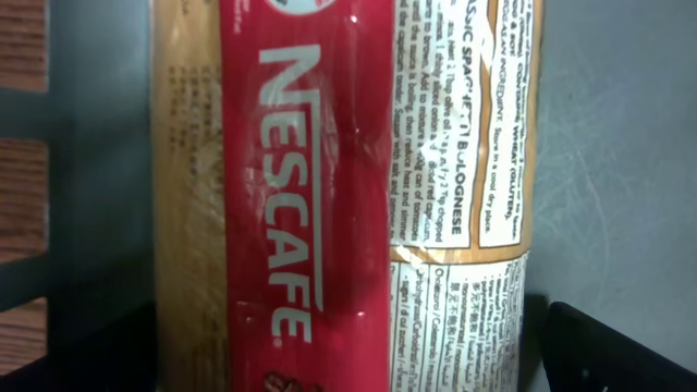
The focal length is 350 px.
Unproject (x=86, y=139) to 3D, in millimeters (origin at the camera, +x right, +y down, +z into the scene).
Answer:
(-64, -14, 86)

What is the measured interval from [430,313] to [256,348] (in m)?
0.032

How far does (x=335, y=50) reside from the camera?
54 mm

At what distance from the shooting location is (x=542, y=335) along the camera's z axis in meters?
0.091

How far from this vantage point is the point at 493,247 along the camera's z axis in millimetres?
66

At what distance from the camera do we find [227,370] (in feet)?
0.214

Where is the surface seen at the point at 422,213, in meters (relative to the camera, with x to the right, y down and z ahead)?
(0.013, 0.003, 0.062)

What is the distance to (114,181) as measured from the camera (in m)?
0.089

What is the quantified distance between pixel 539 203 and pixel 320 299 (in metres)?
0.068

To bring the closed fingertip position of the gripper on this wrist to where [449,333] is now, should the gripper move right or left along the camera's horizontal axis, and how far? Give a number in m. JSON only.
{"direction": "right", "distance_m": 0.020}

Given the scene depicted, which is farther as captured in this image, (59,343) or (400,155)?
(59,343)

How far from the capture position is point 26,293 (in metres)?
0.086

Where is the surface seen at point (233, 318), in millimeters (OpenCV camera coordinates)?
(-21, 22, 63)

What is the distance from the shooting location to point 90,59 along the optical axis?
0.274ft

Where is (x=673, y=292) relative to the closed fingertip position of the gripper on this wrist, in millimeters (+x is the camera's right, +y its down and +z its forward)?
(89, -8, 0)

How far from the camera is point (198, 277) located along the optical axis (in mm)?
66

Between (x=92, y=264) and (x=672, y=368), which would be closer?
(x=672, y=368)

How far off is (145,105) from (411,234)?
7.4 centimetres

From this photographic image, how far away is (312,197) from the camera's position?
57 millimetres

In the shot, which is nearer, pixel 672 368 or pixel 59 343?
pixel 672 368

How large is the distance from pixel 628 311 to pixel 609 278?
11mm

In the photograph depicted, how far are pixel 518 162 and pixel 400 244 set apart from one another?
0.090 ft

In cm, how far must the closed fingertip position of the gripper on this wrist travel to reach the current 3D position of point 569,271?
6.2

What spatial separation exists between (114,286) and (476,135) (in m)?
0.095
